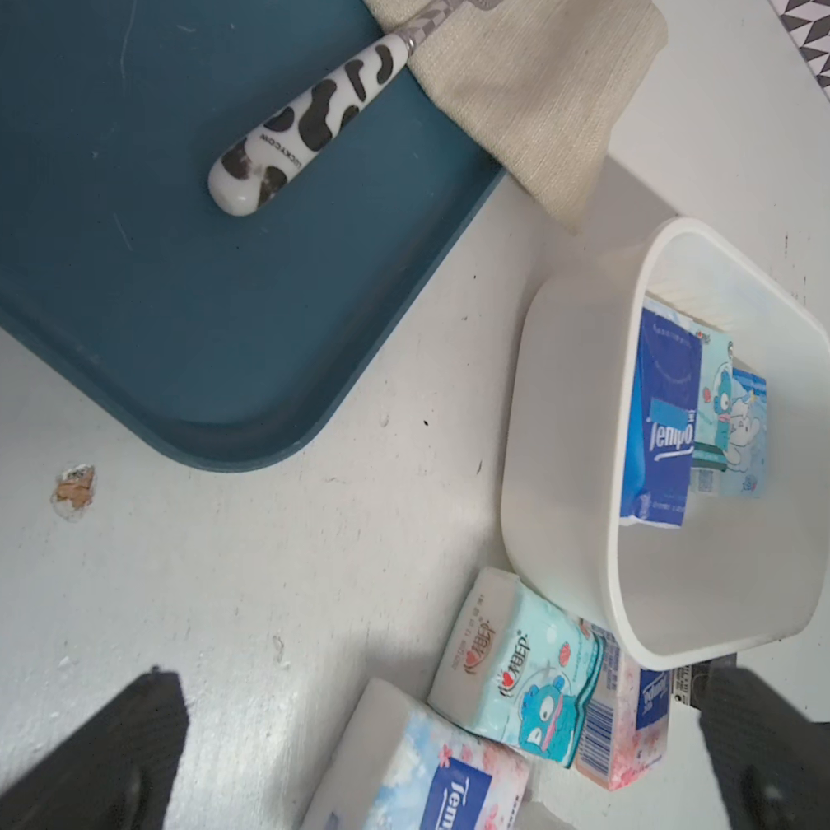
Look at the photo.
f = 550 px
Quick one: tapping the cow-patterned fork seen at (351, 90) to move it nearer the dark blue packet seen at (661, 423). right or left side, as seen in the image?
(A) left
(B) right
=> A
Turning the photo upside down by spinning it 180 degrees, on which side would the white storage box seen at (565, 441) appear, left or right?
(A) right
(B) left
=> B
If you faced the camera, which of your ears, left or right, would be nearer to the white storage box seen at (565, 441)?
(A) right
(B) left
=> B
